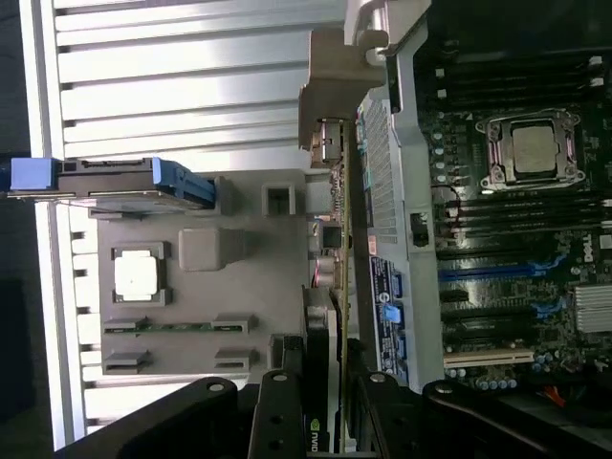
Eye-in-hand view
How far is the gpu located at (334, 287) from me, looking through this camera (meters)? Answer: 0.146 m
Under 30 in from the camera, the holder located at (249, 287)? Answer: yes
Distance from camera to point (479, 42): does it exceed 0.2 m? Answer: yes
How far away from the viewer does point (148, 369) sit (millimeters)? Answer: 383 mm
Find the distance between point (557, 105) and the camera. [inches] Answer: 14.3 in
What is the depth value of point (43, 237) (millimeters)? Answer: 395 mm
